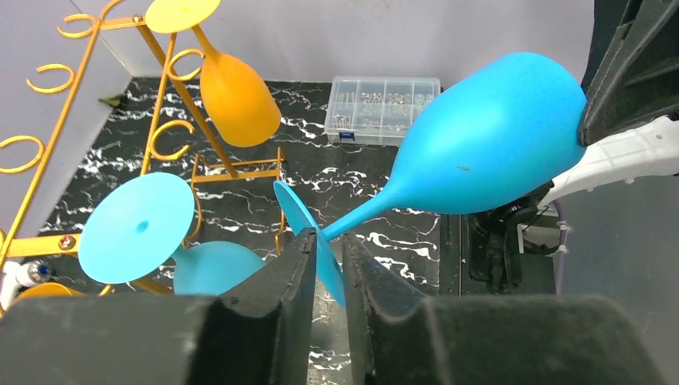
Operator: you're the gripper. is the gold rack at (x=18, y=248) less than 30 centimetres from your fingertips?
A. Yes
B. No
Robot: A
